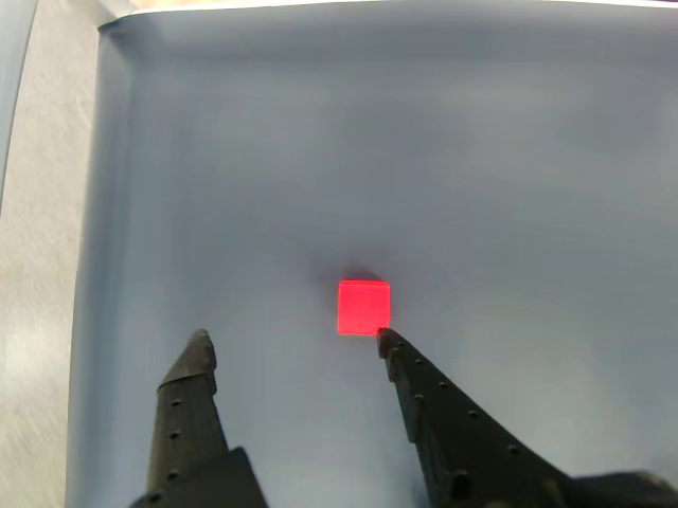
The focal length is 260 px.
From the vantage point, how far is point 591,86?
0.509 feet

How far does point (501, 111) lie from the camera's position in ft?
0.515

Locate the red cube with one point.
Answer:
(362, 306)

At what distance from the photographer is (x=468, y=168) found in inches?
6.18

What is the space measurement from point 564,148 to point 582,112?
2.6 centimetres

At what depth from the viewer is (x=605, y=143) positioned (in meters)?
0.154

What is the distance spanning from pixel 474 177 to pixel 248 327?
0.536 feet

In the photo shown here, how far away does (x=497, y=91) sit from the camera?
0.516 feet

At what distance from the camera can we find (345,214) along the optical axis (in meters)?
0.159

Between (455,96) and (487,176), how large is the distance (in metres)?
0.053

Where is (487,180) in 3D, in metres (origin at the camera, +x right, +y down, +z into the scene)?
(0.094, -0.044, 0.156)

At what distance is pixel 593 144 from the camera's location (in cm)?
15.4

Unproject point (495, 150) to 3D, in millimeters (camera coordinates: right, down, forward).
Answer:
(98, -62, 156)

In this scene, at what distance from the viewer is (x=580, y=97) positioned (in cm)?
15.6
